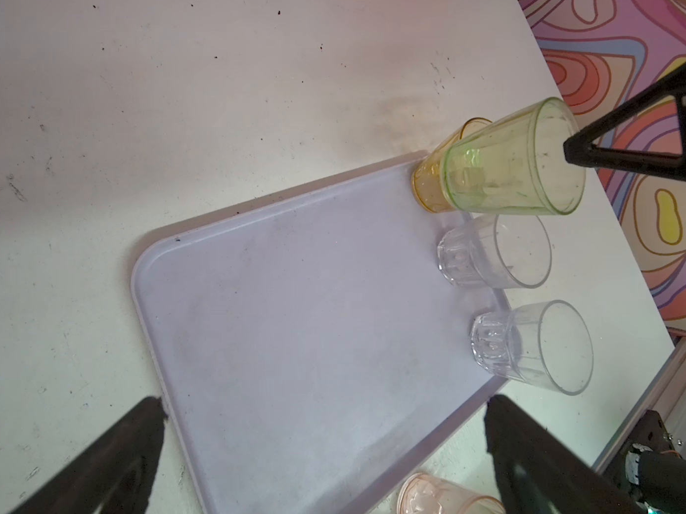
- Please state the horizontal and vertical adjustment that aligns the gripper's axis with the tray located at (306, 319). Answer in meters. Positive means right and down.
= [-0.013, 0.126]
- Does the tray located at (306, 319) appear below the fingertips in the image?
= no
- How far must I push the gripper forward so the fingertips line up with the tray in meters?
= 0.185
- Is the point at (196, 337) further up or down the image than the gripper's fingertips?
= up
